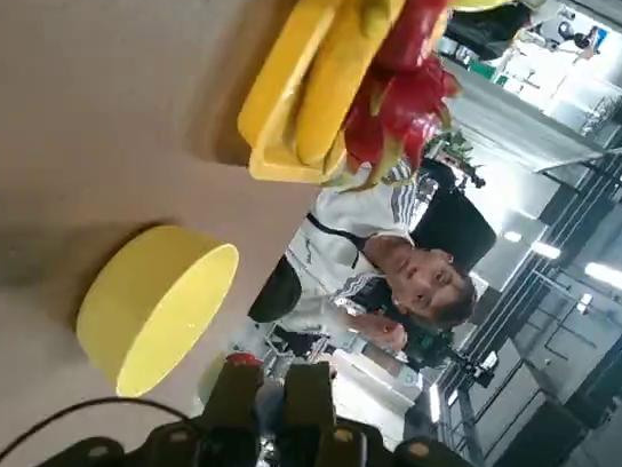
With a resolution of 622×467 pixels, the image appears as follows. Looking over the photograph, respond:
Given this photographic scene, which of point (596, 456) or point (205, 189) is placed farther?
point (596, 456)

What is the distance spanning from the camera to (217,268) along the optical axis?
1.068ft

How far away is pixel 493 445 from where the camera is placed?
5569 millimetres

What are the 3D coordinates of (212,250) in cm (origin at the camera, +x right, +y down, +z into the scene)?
(-6.0, 1.0, 26.5)

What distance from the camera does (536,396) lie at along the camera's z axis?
5.35 meters

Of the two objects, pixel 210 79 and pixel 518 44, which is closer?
pixel 210 79

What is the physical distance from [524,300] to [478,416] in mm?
1732

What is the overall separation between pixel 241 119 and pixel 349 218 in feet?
2.71

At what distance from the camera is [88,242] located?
233 mm

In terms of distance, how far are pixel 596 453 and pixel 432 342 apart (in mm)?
2823

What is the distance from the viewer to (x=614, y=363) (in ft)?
15.89

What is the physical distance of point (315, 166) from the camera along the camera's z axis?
411 mm

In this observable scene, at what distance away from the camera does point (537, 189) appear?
6073 millimetres

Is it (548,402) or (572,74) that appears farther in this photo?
(572,74)

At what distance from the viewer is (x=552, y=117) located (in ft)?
18.88

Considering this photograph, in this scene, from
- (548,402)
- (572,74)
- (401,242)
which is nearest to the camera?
(401,242)

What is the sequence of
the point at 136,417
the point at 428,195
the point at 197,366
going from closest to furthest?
the point at 136,417
the point at 197,366
the point at 428,195

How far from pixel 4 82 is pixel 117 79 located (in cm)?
5.0

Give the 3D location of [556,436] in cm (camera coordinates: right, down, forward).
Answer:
(269.9, 223.6, 480.9)

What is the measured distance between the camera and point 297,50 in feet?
0.88

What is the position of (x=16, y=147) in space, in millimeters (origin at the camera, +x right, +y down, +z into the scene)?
(-109, -32, 161)

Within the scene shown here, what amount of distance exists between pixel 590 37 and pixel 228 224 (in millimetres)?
6573

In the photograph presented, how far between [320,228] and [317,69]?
79.6cm
